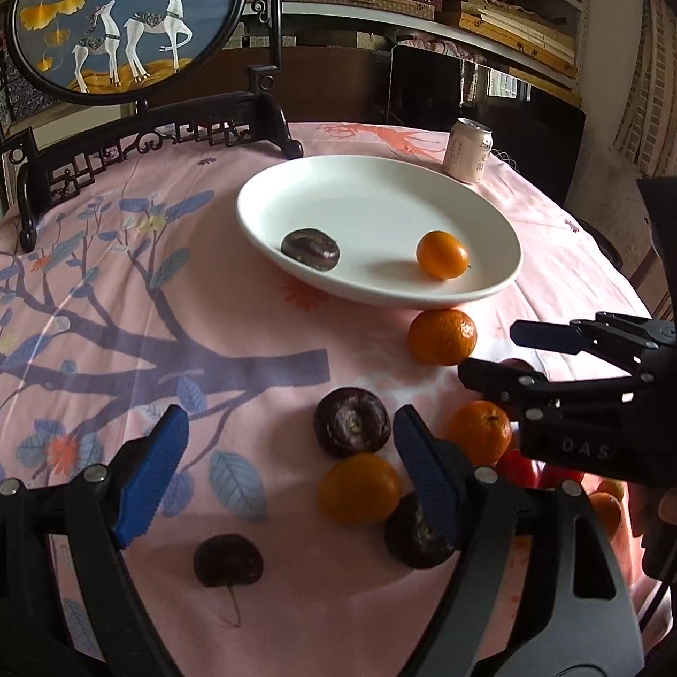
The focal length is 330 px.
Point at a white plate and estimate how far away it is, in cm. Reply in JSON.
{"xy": [376, 207], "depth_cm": 32.0}
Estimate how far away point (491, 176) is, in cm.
42.9
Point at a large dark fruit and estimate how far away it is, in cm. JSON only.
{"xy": [409, 538], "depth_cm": 11.9}
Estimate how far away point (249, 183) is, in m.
0.283
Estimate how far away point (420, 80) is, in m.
1.993
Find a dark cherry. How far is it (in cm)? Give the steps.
Pixel: (308, 246)
Opposite edges: (285, 235), (338, 259)
Apparent size = √((338 - 285)² + (259 - 235)²) = 58 px
True size ≈ 4.3 cm
Depth = focal length × true size / apparent size = 330 × 4.3 / 58 = 24.5 cm
